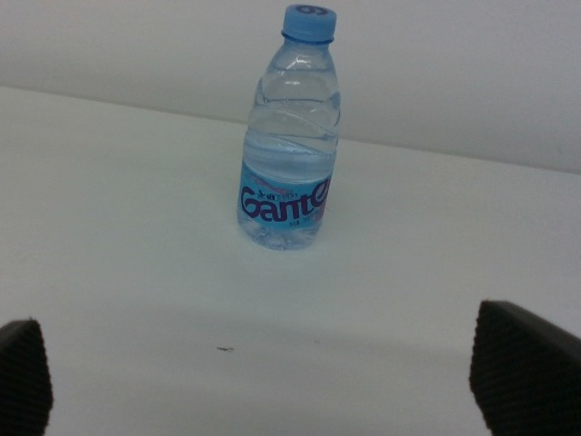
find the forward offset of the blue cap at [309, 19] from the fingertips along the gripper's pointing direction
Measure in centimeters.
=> 22.2 centimeters
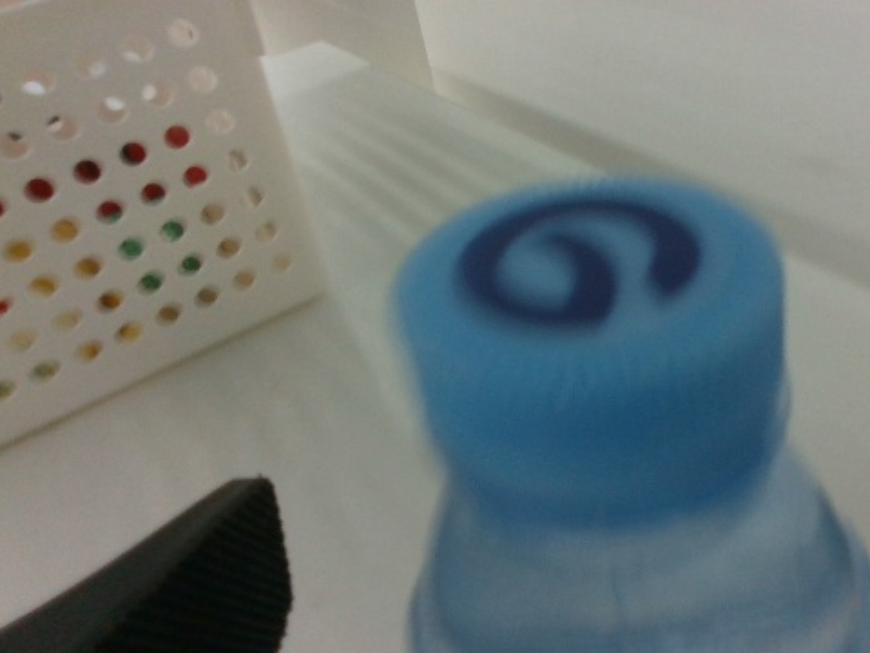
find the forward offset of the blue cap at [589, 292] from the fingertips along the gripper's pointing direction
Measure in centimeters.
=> 20.6 centimeters
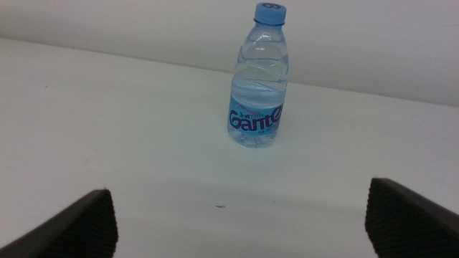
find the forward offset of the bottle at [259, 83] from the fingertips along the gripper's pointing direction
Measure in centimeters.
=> 23.9 centimeters
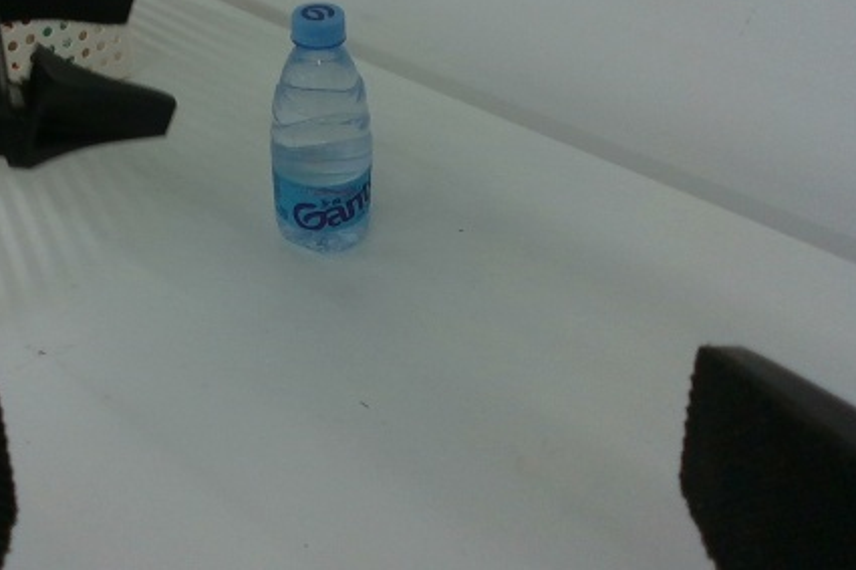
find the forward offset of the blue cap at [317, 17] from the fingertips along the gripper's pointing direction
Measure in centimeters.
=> 43.3 centimeters
